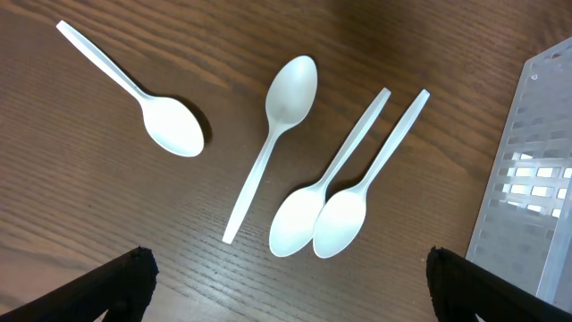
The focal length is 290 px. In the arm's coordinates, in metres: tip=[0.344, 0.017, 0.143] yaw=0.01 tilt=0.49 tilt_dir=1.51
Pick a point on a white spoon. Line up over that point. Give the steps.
White spoon: at (342, 215)
Where the gripper would land: (279, 208)
Error right in the picture ≈ 0.053 m
Error up in the picture ≈ -0.005 m
Picture right, in the arm's axes = (cos(yaw), sin(yaw)) = (cos(0.01), sin(0.01)) = (1.000, 0.010)
Picture up, in the arm's axes = (-sin(yaw), cos(yaw)) = (-0.010, 1.000)
Move = error right × picture right + error up × picture up = 0.053 × (1.000, 0.010) + (-0.005) × (-0.010, 1.000) = (0.053, -0.004) m
New position = tip + move = (0.344, 0.017) + (0.053, -0.004) = (0.397, 0.013) m
Distance to move = √(0.053² + (-0.004)²) = 0.053 m
Lined up to begin with (within 0.02 m)? 0.053 ≥ 0.02, so no
